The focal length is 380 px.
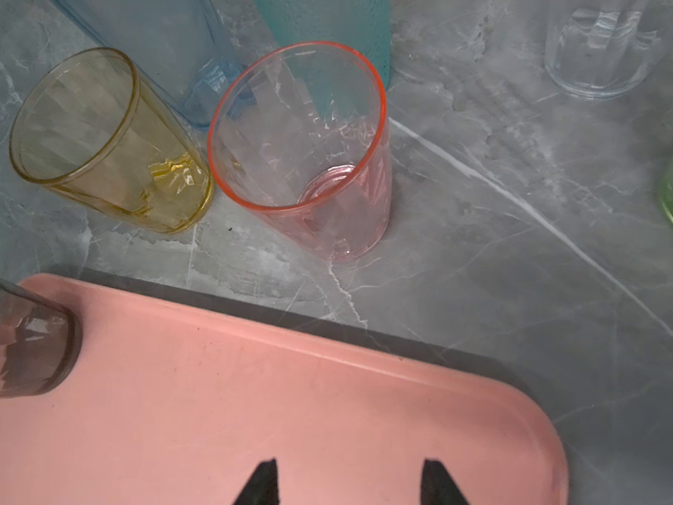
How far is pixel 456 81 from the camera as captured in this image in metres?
0.26

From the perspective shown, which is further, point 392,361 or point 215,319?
point 215,319

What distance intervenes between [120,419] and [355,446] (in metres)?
0.15

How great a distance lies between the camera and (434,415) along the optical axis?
19.2 cm

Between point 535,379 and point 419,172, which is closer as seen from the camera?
point 535,379

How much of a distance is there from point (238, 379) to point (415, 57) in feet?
0.79

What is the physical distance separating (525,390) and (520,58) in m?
0.20

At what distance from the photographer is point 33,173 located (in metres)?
0.21

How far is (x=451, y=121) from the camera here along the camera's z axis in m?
0.25

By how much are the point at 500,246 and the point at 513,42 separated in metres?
0.14

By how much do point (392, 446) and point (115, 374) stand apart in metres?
0.19

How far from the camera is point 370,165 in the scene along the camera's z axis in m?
0.15

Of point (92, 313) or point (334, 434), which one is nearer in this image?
point (334, 434)

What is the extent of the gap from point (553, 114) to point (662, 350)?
0.14 m

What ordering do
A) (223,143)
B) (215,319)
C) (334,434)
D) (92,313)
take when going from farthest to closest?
(92,313) > (215,319) > (334,434) > (223,143)

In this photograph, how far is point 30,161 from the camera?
216mm

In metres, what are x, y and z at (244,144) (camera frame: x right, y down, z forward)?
(-0.046, -0.051, 0.195)

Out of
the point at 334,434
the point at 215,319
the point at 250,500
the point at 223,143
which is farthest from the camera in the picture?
the point at 215,319

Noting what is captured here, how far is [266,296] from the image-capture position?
9.64 inches

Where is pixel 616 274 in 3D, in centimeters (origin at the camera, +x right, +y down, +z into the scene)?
(14.6, 1.1, 19.4)

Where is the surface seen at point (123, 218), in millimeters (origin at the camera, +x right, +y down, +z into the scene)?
(-134, -20, 241)

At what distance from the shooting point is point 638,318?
184 millimetres

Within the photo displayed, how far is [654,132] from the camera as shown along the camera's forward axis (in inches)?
8.41
